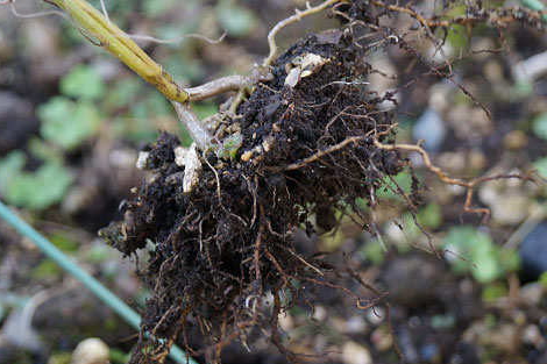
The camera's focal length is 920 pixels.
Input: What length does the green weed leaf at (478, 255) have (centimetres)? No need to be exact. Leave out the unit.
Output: 3
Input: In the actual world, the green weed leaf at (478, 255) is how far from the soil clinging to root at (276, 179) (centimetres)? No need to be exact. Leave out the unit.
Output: 14
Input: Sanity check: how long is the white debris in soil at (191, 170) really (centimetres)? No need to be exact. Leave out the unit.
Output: 1
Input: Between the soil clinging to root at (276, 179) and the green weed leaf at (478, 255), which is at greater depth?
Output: green weed leaf
